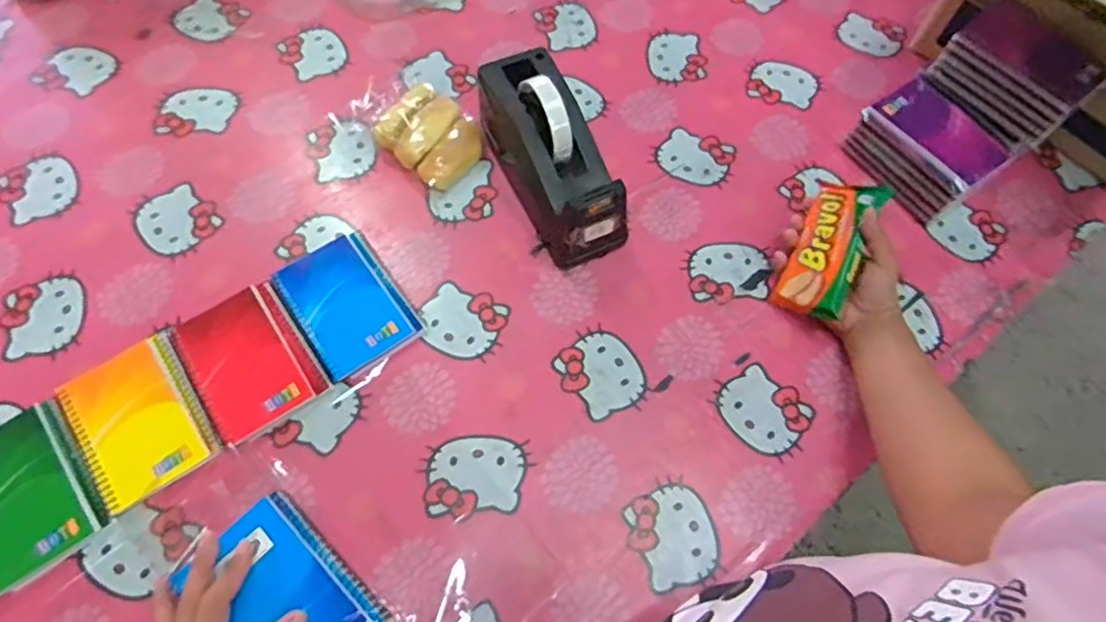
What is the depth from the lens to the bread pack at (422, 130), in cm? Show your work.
Opposite edges: (395, 103), (469, 172)
Real span across the view ≈ 10.7 cm
Span in the image = √((469 - 395)² + (172 - 103)²) = 101 px
Focal length ≈ 640 px
Depth = focal length · real span / span in the image = 640 · 10.7 / 101 = 67.8 cm
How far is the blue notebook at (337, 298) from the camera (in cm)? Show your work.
Opposite edges: (314, 250), (381, 359)
Real span across the view ≈ 12.1 cm
Span in the image = √((381 - 314)² + (359 - 250)²) = 128 px
Depth = focal length · real span / span in the image = 640 · 12.1 / 128 = 60.5 cm
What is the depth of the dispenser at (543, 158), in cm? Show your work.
Opposite edges: (502, 59), (604, 255)
Real span across the view ≈ 21.9 cm
Span in the image = √((604 - 502)² + (255 - 59)²) = 221 px
Depth = focal length · real span / span in the image = 640 · 21.9 / 221 = 63.4 cm
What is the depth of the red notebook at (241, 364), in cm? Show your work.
Opposite edges: (210, 308), (274, 425)
Real span across the view ≈ 12.0 cm
Span in the image = √((274 - 210)² + (425 - 308)²) = 133 px
Depth = focal length · real span / span in the image = 640 · 12.0 / 133 = 57.7 cm
